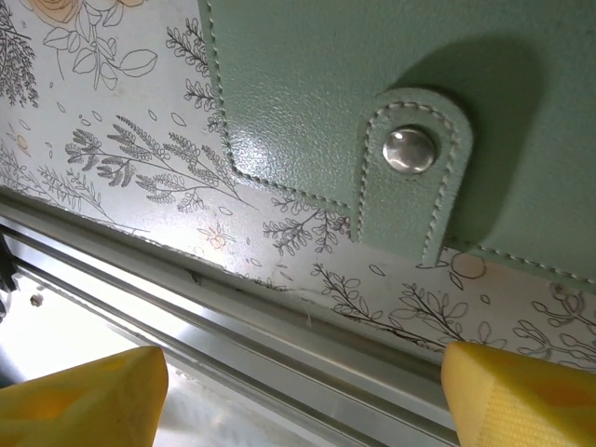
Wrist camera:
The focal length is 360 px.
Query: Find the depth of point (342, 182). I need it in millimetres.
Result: Roughly 89 mm
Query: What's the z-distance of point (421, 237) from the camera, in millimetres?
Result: Roughly 80 mm
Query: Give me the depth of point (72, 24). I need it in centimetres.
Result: Roughly 13.5 cm
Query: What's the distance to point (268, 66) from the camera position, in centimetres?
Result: Roughly 8.1 cm
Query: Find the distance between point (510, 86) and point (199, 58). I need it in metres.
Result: Roughly 0.090 m
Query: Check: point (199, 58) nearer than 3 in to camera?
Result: No
